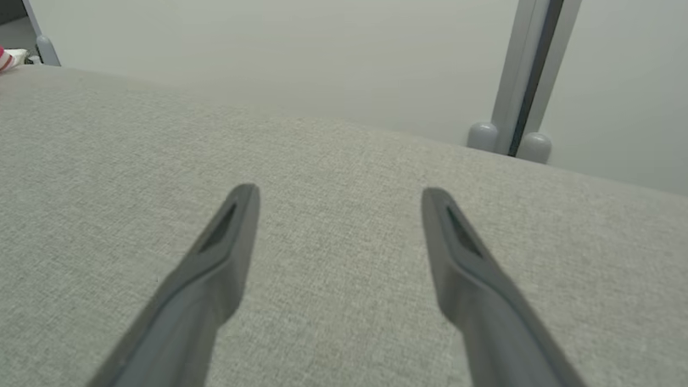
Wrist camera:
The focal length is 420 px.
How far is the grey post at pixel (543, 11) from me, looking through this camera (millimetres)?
486 mm.

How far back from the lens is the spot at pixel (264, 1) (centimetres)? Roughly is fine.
62 cm.

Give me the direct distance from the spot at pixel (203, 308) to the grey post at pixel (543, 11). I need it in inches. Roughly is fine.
21 in.

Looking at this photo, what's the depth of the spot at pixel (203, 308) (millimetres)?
75 mm.

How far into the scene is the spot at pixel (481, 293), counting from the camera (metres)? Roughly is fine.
0.08 m.

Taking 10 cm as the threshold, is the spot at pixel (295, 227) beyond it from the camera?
Yes.

